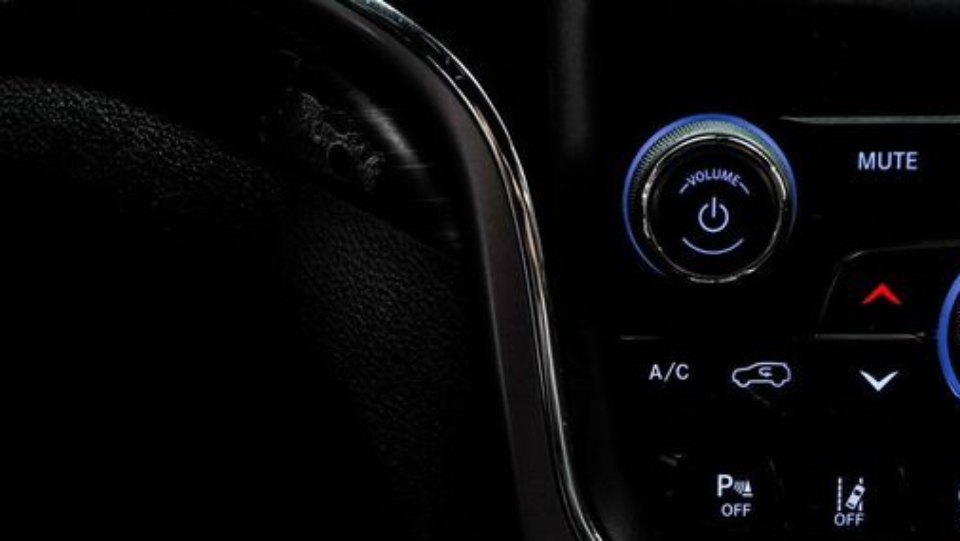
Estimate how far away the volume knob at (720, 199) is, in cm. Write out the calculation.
Opposite edges: (622, 196), (796, 196)
Actual size ≈ 3.9 cm
Apparent size = 796 − 622 = 174 px
Focal length ≈ 1420 px
Depth = focal length × actual size ÷ apparent size = 1420 × 3.9 ÷ 174 = 31.8 cm
